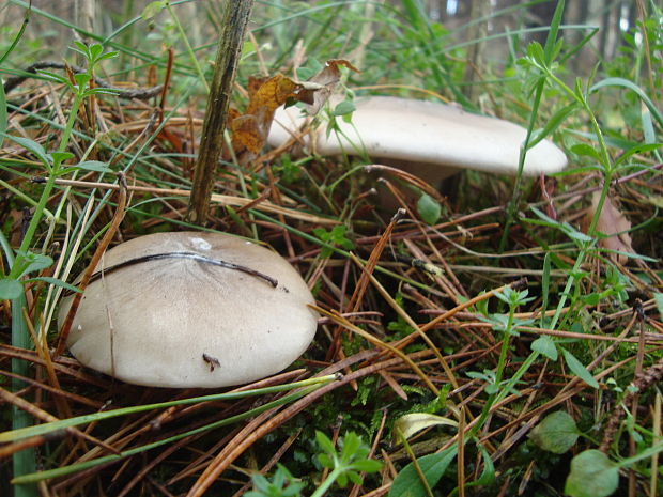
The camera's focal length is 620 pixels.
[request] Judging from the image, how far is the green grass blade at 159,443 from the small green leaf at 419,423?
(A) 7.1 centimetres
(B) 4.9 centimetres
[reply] A
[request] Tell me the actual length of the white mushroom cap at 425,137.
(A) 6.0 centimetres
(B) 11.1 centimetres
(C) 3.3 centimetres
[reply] B
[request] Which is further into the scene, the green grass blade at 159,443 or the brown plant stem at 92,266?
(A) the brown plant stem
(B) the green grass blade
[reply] A
